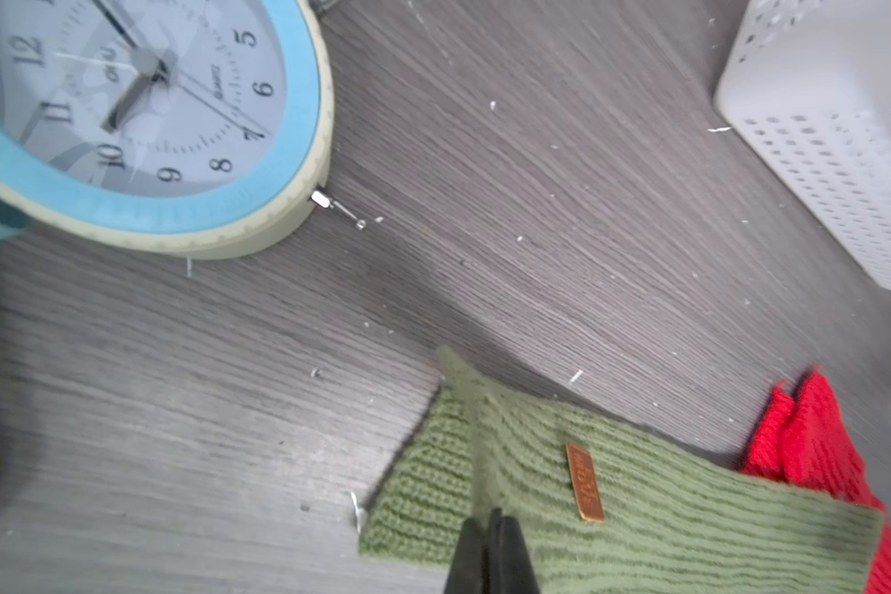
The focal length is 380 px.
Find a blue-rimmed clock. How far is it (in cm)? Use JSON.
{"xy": [124, 117], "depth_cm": 9.2}
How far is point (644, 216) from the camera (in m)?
0.220
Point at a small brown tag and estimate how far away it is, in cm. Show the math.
Location: (584, 490)
Opposite edges: (576, 444), (593, 521)
Span in the image = √((593 − 576)² + (521 − 444)²) = 79 px
True span ≈ 4.2 cm
Distance = focal length × true span ÷ span in the image = 380 × 4.2 ÷ 79 = 20.2 cm
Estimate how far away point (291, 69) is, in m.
0.098
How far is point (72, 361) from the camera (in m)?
0.125
